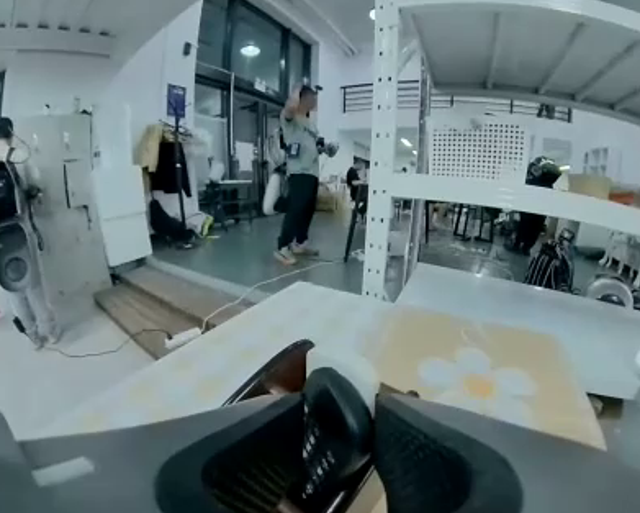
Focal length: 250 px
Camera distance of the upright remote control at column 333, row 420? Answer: 9.8 cm
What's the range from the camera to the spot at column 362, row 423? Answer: 9.3 cm
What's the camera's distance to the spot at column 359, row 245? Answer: 267.6 cm
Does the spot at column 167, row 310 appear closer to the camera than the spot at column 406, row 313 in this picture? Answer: No
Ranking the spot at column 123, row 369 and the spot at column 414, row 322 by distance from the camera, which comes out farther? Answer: The spot at column 123, row 369
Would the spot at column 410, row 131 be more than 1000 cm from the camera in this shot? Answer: No
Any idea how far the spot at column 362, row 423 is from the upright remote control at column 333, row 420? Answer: 1.4 cm
